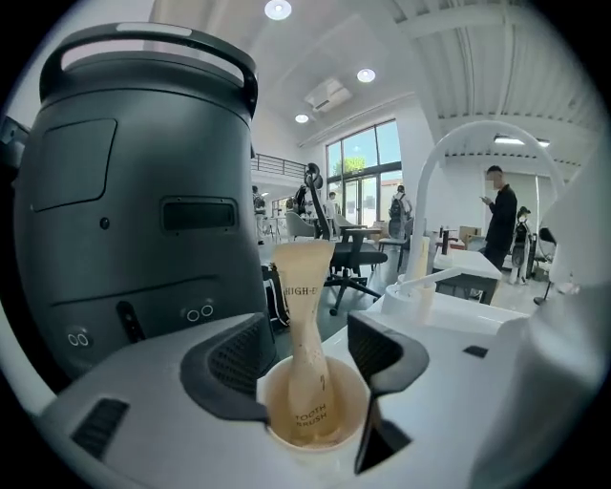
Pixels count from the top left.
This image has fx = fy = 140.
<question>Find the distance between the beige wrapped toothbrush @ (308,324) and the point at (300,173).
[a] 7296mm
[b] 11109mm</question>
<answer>a</answer>
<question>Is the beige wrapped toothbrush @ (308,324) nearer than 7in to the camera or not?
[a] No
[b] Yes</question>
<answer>b</answer>
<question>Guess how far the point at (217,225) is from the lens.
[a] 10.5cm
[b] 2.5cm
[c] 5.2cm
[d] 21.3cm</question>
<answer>d</answer>
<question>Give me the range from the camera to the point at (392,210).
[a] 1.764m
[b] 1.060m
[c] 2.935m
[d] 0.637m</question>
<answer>c</answer>
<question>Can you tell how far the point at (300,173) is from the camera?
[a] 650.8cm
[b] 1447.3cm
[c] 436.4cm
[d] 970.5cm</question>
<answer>a</answer>
